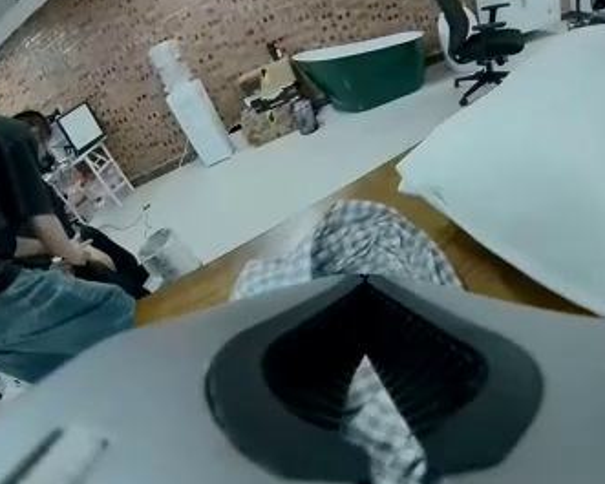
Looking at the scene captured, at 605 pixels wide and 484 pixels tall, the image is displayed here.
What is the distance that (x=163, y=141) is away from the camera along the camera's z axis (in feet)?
9.87

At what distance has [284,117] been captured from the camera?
2506mm

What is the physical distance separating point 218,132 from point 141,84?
1082 mm

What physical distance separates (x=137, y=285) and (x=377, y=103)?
2.30 m

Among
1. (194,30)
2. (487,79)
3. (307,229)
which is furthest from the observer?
(194,30)

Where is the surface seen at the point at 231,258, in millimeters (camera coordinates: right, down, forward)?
(-133, 33, 546)

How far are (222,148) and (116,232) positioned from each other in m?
1.36

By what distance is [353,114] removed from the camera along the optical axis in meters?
2.37

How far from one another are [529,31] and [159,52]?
422.2 centimetres

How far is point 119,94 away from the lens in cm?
259.9

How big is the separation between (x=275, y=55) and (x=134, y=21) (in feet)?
5.11

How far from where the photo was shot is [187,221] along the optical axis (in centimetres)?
225.9

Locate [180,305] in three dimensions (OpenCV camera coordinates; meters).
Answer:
(-0.217, 0.121, 0.517)

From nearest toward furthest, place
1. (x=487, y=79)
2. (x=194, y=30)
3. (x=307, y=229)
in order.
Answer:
(x=307, y=229) → (x=487, y=79) → (x=194, y=30)

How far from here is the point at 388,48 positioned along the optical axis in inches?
73.66

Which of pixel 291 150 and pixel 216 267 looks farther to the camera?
pixel 291 150

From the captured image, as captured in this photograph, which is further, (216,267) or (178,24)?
(178,24)

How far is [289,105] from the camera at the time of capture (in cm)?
241.9

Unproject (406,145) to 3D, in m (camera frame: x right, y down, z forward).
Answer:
(0.713, -0.643, 1.739)

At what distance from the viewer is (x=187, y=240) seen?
209.6cm

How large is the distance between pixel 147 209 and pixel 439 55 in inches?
143.32

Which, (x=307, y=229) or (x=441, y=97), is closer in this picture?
(x=307, y=229)

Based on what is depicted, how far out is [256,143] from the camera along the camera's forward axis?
268.3 centimetres
